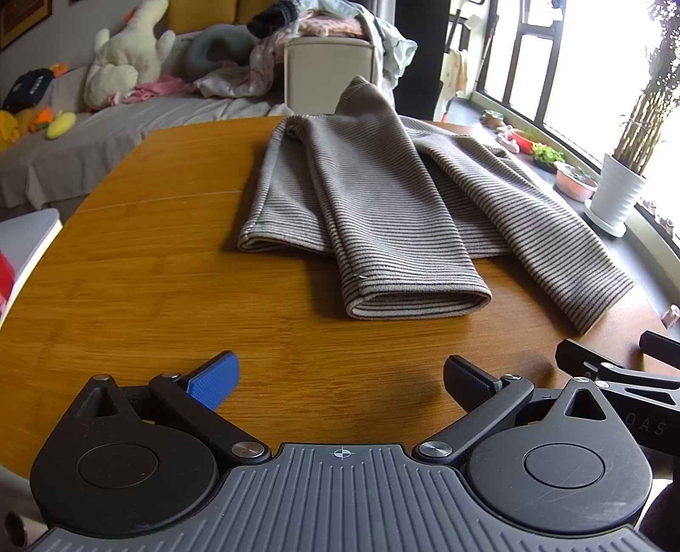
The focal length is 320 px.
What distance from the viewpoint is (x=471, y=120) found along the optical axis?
2.645m

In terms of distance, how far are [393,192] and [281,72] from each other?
784 mm

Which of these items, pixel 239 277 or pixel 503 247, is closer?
pixel 239 277

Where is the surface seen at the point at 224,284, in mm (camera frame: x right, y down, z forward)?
(-75, 2, 195)

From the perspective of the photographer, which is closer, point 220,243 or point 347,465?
point 347,465

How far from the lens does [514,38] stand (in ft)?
7.303

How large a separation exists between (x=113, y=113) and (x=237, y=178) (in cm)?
109.7

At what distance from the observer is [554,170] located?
6.010ft

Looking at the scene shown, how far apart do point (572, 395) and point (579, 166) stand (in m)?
2.508

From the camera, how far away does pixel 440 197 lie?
0.245 meters

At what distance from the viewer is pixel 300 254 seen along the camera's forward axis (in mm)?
219

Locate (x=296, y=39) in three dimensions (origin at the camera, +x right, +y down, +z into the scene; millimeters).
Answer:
(-119, -648, 667)

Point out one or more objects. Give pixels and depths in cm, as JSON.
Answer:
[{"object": "grey striped sweater", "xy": [383, 199], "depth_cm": 25.4}, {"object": "sofa", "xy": [106, 127], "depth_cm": 79.0}, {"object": "wooden table", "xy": [149, 288], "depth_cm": 18.8}]

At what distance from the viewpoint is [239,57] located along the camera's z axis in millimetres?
1039

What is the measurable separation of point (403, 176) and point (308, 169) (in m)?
0.094

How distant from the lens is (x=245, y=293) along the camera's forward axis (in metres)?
0.191

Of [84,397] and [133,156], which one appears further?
[133,156]

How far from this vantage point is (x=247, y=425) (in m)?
0.133
